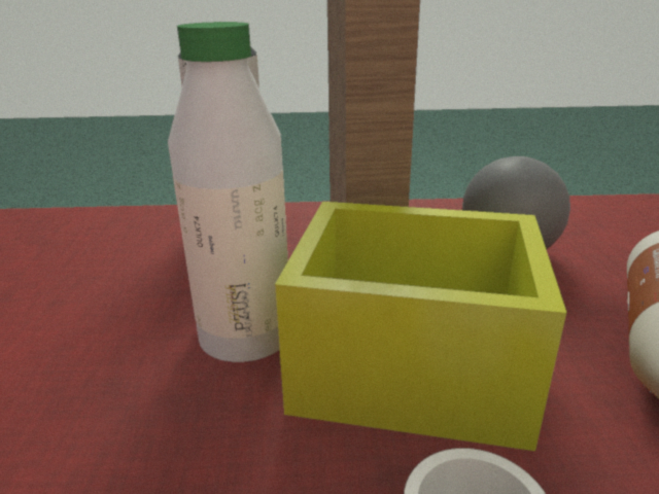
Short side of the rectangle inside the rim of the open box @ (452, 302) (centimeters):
7 cm
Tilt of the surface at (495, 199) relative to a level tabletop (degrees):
63°
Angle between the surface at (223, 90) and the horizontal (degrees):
68°
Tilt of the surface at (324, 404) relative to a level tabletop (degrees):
90°
